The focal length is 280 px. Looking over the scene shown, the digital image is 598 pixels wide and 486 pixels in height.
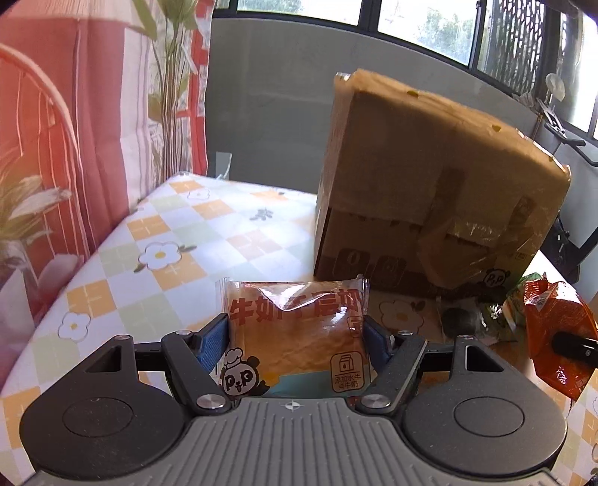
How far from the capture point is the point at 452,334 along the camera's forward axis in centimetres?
27.1

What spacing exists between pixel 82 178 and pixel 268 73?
117.7cm

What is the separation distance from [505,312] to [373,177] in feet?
0.869

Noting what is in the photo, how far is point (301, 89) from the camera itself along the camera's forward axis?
122.0 centimetres

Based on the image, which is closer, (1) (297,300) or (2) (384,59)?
(1) (297,300)

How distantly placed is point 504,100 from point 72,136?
2.060m

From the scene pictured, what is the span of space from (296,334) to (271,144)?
1411mm

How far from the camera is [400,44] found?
1.141 meters

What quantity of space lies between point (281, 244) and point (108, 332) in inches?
9.57

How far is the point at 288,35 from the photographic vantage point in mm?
1039

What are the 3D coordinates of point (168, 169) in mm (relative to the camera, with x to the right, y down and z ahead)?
(-279, -189, 564)

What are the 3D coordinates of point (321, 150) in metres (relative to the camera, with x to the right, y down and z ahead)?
(0.156, -0.554, 1.429)

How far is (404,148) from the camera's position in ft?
0.730

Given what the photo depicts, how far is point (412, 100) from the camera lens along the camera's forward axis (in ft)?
0.646

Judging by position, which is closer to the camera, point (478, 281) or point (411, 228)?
point (411, 228)

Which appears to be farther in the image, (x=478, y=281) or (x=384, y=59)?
(x=384, y=59)

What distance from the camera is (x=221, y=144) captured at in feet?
4.489

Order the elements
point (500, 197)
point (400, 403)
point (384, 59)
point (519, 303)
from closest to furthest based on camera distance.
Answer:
point (400, 403) → point (500, 197) → point (519, 303) → point (384, 59)

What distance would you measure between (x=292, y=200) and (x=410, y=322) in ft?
0.971

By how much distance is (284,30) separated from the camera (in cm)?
102.3

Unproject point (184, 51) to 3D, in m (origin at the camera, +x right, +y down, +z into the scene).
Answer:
(-0.235, -0.441, 0.457)

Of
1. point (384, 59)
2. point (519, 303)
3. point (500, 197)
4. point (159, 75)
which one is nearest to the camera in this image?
point (500, 197)

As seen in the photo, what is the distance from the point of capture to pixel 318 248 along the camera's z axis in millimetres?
301
